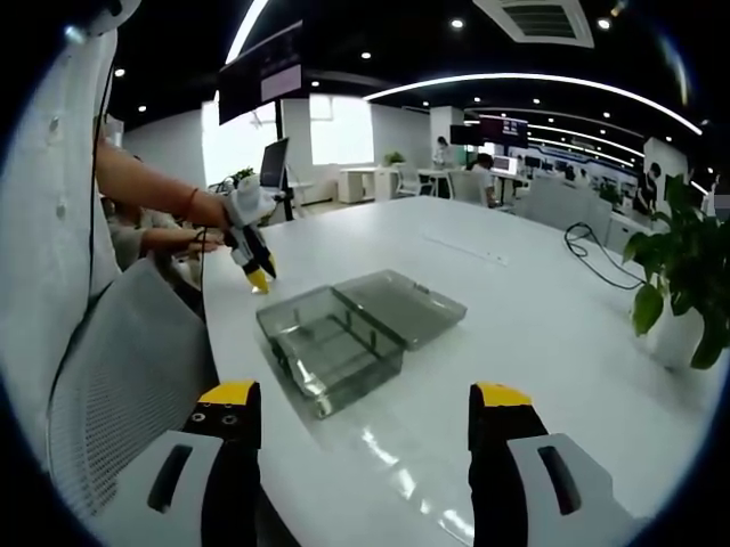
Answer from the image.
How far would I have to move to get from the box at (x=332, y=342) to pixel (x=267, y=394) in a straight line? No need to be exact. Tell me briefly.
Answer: Around 109 millimetres.
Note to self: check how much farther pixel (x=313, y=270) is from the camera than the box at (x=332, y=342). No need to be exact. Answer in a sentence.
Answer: Pixel (x=313, y=270) sits 194 millimetres further back.
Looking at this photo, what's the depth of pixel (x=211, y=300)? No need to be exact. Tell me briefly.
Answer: 405 millimetres from the camera.
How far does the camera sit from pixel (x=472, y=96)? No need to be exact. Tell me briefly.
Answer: Estimated at 4112 millimetres.
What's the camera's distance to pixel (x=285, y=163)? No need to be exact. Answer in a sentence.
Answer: It's 854 millimetres away.
